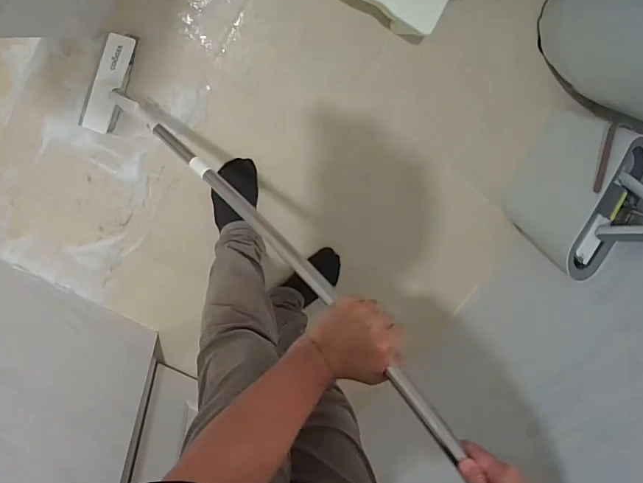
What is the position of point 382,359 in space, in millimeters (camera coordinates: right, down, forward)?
(71, 125, 488)

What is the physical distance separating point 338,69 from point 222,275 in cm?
52.3

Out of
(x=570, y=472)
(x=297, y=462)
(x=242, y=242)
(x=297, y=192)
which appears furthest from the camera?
(x=297, y=192)

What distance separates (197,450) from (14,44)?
0.986 meters

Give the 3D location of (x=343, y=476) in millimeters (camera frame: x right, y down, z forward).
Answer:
(51, 337, 607)

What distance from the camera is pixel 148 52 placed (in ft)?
2.891

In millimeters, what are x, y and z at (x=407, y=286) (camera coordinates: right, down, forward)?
(234, 113, 1197)

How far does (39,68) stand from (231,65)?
43.9 cm

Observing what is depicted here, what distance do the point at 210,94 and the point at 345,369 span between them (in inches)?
26.90

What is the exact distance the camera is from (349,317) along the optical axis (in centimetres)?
49.9

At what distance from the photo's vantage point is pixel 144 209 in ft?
3.305

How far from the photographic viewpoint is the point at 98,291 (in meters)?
1.074

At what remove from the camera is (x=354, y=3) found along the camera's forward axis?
0.906 metres

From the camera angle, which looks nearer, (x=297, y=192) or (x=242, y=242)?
(x=242, y=242)

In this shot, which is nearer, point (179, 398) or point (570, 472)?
point (570, 472)

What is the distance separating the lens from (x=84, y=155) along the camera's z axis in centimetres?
91.7

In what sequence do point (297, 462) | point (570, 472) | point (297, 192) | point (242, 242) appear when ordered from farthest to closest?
point (297, 192) > point (242, 242) > point (570, 472) > point (297, 462)

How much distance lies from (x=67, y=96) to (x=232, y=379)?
0.727 m

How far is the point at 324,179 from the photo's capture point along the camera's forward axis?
106.3 centimetres

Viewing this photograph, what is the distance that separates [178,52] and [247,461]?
0.848 metres

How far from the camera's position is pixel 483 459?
1.393ft

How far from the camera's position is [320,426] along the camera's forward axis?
0.675 metres

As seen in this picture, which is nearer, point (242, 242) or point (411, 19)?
point (411, 19)
